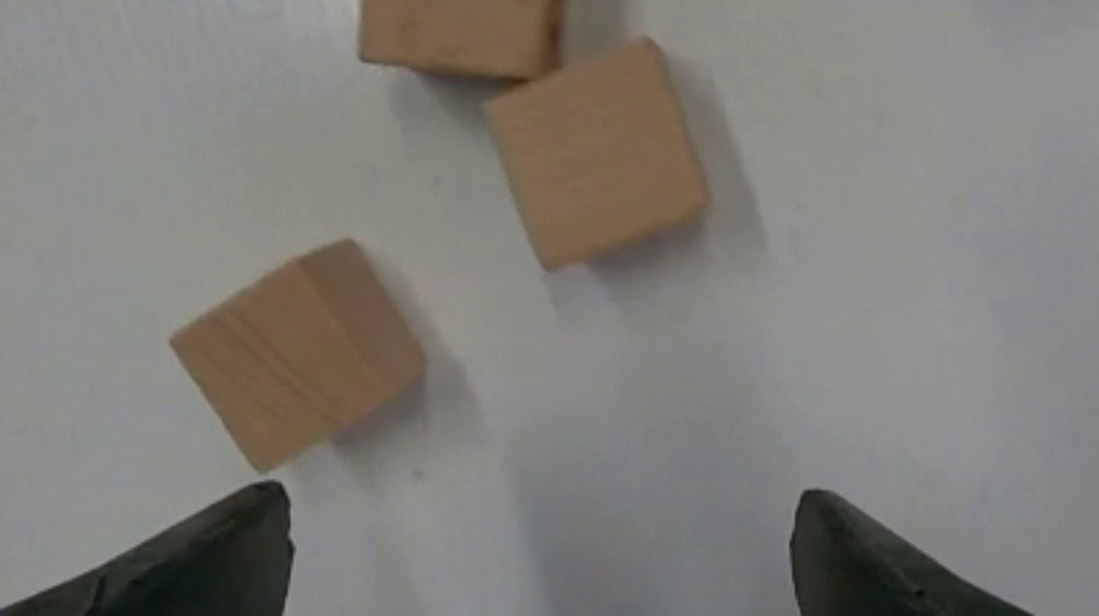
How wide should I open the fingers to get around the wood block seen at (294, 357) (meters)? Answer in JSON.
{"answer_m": 0.038}
